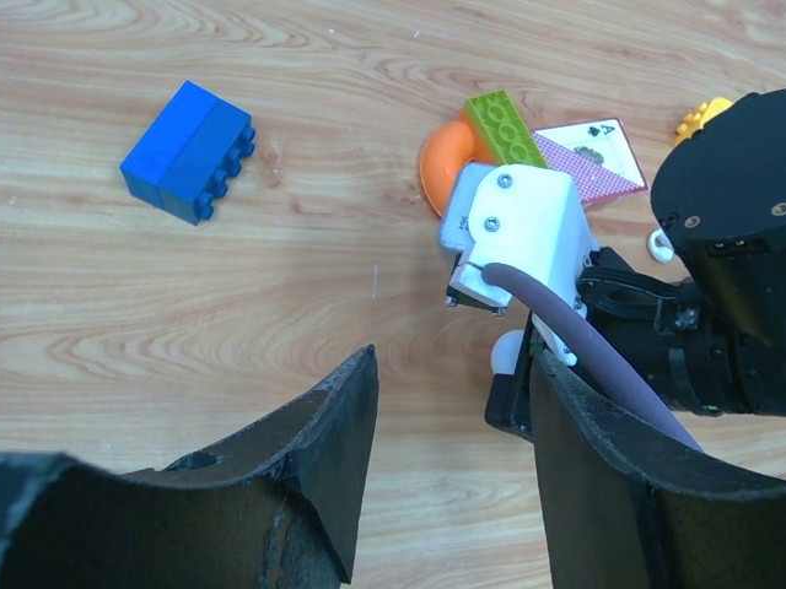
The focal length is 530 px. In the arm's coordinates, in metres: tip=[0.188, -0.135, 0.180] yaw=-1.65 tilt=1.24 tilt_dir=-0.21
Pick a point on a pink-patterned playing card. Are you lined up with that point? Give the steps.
Pink-patterned playing card: pixel (585, 147)
Spot straight below the gripper: (345, 420)
Offset right in the image ≈ 0.158 m
Offset up in the image ≈ 0.205 m
Image right, in the arm's axes = (cos(yaw), sin(yaw)) = (cos(-1.65), sin(-1.65)) = (-0.079, -0.997)
Image up, in the arm's axes = (-sin(yaw), cos(yaw)) = (0.997, -0.079)
Move = offset right × image right + offset up × image up = 0.158 × (-0.079, -0.997) + 0.205 × (0.997, -0.079) = (0.192, -0.174) m
Target = tip + move = (0.188, -0.135) + (0.192, -0.174) = (0.380, -0.309) m
Distance to move = √(0.192² + (-0.174)²) = 0.259 m
Lined up (within 0.02 m)? 0.259 ≥ 0.02, so no
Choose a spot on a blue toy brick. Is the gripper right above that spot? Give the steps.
Blue toy brick: pixel (194, 183)
Spot straight below the gripper: (345, 420)
Offset right in the image ≈ -0.094 m
Offset up in the image ≈ 0.114 m
Image right, in the arm's axes = (cos(yaw), sin(yaw)) = (cos(-1.65), sin(-1.65)) = (-0.079, -0.997)
Image up, in the arm's axes = (-sin(yaw), cos(yaw)) = (0.997, -0.079)
Move = offset right × image right + offset up × image up = -0.094 × (-0.079, -0.997) + 0.114 × (0.997, -0.079) = (0.121, 0.085) m
Target = tip + move = (0.188, -0.135) + (0.121, 0.085) = (0.309, -0.050) m
Distance to move = √(0.121² + 0.085²) = 0.148 m
Lined up (within 0.02 m)? 0.148 ≥ 0.02, so no
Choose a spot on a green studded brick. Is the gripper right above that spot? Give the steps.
Green studded brick: pixel (498, 123)
Spot straight below the gripper: (345, 420)
Offset right in the image ≈ 0.081 m
Offset up in the image ≈ 0.198 m
Image right, in the arm's axes = (cos(yaw), sin(yaw)) = (cos(-1.65), sin(-1.65)) = (-0.079, -0.997)
Image up, in the arm's axes = (-sin(yaw), cos(yaw)) = (0.997, -0.079)
Move = offset right × image right + offset up × image up = 0.081 × (-0.079, -0.997) + 0.198 × (0.997, -0.079) = (0.191, -0.096) m
Target = tip + move = (0.188, -0.135) + (0.191, -0.096) = (0.379, -0.231) m
Distance to move = √(0.191² + (-0.096)²) = 0.214 m
Lined up (within 0.02 m)? 0.214 ≥ 0.02, so no
